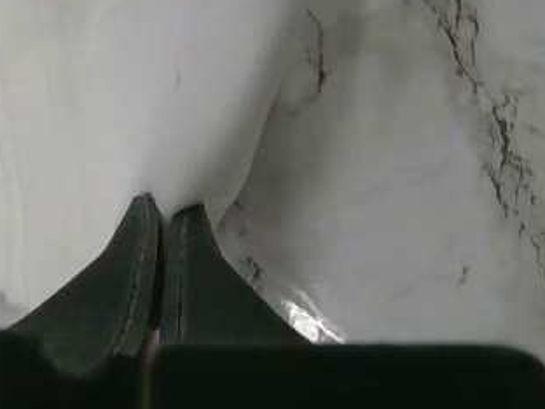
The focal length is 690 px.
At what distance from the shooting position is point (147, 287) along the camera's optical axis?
0.313ft

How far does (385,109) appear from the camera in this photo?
191 mm

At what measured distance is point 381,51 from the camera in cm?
18.8

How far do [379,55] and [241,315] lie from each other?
12.1 cm

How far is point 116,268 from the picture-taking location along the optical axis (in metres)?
0.10

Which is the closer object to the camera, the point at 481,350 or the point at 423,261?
the point at 481,350

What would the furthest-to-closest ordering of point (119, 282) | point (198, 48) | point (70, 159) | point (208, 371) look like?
1. point (70, 159)
2. point (198, 48)
3. point (119, 282)
4. point (208, 371)

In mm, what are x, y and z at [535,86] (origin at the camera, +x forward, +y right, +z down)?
(184, 68, -31)

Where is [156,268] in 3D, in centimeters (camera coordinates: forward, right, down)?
(10.3, -1.8, 0.9)

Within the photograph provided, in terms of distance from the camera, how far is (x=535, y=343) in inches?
7.78

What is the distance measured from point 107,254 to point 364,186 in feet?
0.34

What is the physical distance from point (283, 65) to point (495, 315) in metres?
0.09

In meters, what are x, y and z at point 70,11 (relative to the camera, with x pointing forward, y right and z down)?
(0.189, -0.058, -0.056)

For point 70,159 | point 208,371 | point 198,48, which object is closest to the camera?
point 208,371

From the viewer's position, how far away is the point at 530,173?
0.619ft

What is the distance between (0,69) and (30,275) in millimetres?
65

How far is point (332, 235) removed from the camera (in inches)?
7.88

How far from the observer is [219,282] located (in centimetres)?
9.7

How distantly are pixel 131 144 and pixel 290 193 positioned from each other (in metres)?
0.05

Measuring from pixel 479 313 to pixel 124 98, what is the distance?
11.4 cm

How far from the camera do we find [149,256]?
10.7 centimetres

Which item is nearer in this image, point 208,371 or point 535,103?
point 208,371

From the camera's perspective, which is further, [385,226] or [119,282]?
[385,226]
